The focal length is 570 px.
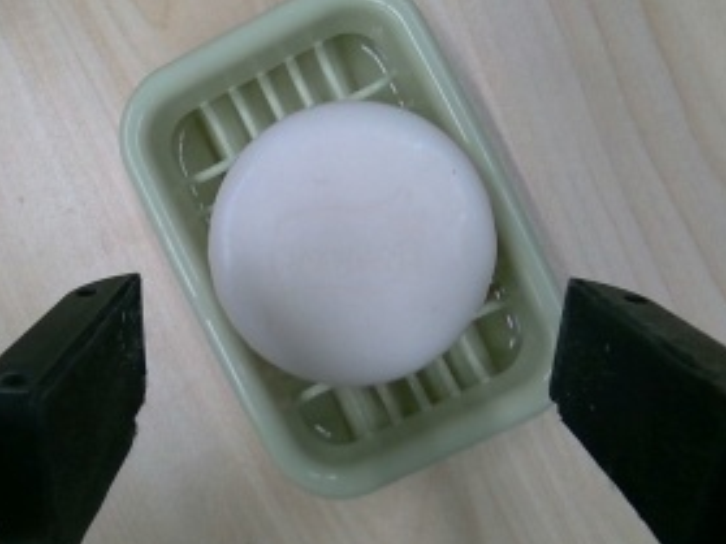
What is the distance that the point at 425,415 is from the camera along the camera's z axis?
0.155 metres

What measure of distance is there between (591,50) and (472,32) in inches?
1.40

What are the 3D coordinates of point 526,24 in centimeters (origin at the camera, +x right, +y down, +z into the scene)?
(4.8, -7.4, 17.5)

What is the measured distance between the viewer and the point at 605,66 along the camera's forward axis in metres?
0.177

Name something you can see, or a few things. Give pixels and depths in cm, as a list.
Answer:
- green soap dish (173,123): 14.4 cm

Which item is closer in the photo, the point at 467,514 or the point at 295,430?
the point at 295,430

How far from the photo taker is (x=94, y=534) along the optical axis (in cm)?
17.5

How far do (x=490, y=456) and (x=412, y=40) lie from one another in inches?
4.86

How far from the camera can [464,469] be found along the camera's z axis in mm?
180

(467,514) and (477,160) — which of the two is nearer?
(477,160)

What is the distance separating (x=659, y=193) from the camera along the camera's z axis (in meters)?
0.179

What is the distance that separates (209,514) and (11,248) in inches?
4.21

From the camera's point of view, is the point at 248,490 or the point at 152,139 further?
the point at 248,490

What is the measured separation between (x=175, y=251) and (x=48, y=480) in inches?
3.34

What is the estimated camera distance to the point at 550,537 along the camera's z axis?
182mm

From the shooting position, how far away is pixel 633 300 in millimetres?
93

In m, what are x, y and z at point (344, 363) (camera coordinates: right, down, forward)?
(-0.004, 0.020, 0.125)

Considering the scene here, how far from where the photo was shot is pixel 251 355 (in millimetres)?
145
